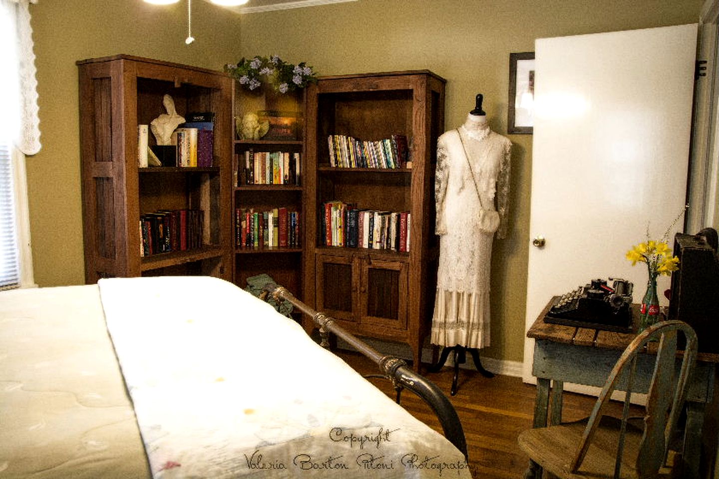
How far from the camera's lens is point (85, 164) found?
3236 mm

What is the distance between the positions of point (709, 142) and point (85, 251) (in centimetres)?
323

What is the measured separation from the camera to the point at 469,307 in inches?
140

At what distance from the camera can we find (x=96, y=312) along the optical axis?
1.97 meters

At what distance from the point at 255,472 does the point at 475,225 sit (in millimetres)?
2597

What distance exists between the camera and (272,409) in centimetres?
118

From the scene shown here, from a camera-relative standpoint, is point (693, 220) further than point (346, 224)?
No

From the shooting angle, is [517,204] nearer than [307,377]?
No

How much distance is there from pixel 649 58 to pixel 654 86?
14cm

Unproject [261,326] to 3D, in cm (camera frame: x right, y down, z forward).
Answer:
(-27, 24, 170)

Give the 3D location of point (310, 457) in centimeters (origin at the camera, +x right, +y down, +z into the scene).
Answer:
(-9, 38, 109)

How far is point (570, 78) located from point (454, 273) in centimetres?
124

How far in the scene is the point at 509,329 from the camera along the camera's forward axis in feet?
12.5

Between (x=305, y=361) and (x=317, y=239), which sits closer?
(x=305, y=361)

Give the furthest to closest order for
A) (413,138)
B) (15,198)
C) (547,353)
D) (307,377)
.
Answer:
(413,138)
(15,198)
(547,353)
(307,377)

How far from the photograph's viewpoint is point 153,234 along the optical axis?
11.3ft

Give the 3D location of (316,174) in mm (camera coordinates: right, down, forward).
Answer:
(-265, -404, 3887)

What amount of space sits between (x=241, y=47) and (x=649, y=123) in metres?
2.73

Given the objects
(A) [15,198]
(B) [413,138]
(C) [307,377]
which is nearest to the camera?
(C) [307,377]

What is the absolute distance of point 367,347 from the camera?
5.28 feet

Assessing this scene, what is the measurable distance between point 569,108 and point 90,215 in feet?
8.55

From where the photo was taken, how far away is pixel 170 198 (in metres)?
3.79

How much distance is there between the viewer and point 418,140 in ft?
11.8
